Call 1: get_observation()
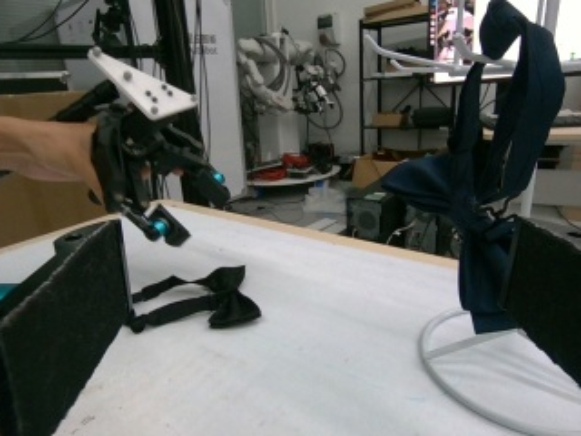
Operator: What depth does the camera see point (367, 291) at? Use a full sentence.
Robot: The depth of point (367, 291) is 1.3 feet.
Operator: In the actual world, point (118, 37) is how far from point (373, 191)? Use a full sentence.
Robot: The distance separating point (118, 37) and point (373, 191) is roughly 3.9 feet.
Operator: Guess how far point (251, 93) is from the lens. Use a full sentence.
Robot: Looking through the camera, point (251, 93) is about 9.3 feet away.
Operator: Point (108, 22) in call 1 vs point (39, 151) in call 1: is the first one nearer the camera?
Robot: no
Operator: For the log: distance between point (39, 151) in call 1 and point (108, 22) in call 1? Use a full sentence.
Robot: As the crow flies, point (39, 151) in call 1 to point (108, 22) in call 1 is 3.7 feet.
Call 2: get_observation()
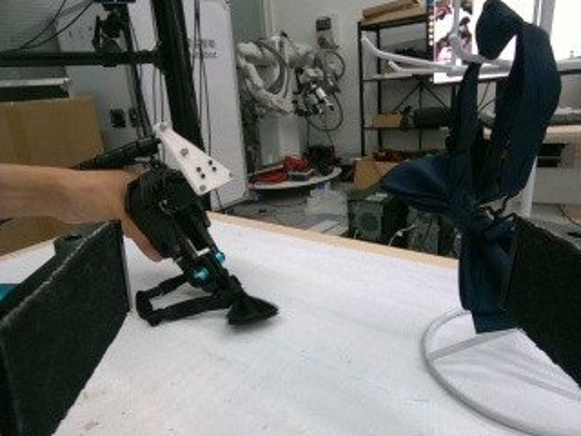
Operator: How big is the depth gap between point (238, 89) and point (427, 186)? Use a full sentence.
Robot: How much farther point (238, 89) is than point (427, 186) from the camera: 8.4 feet.
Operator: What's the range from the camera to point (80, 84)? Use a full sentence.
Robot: The distance between the lens and point (80, 84) is 7.5 feet.
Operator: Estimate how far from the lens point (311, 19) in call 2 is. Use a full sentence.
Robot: Point (311, 19) in call 2 sits 11.3 feet from the camera.
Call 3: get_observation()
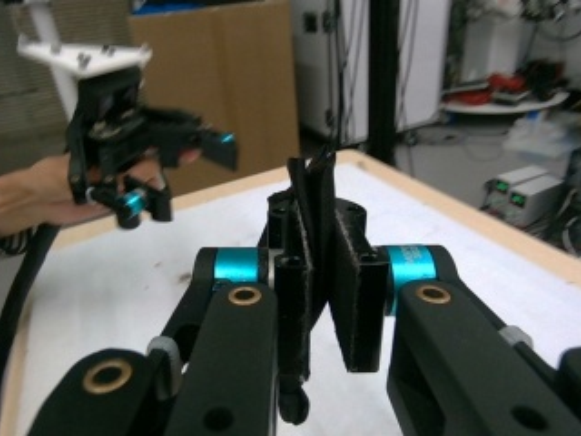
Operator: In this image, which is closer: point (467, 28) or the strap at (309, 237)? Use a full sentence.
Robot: Looking at point (467, 28) and the strap at (309, 237), the camera sits closer to the strap at (309, 237).
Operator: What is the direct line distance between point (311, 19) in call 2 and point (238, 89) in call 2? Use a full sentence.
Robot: A string stretched from point (311, 19) in call 2 to point (238, 89) in call 2 would measure 3.9 feet.
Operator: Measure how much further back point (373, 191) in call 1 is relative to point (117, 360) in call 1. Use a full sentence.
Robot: Subtracting the depth of point (117, 360) in call 1 from that of point (373, 191) in call 1 gives 4.9 feet.
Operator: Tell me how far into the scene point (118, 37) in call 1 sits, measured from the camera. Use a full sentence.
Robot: From the lens, point (118, 37) in call 1 is about 4.2 feet away.
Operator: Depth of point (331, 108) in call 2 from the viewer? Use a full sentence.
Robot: The range from the camera to point (331, 108) in call 2 is 10.6 feet.
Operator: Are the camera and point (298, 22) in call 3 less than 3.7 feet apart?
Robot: no
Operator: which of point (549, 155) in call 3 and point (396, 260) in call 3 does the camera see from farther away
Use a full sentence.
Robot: Of point (549, 155) in call 3 and point (396, 260) in call 3, the more distant from the viewpoint is point (549, 155) in call 3.
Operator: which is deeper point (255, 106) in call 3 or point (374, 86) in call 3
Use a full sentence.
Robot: Of the pair point (255, 106) in call 3 and point (374, 86) in call 3, the one farther out is point (255, 106) in call 3.
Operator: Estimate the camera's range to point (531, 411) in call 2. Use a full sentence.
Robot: The photo places point (531, 411) in call 2 at a depth of 0.8 feet.
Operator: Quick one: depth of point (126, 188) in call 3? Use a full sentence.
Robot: The camera sees point (126, 188) in call 3 at a depth of 0.9 feet.
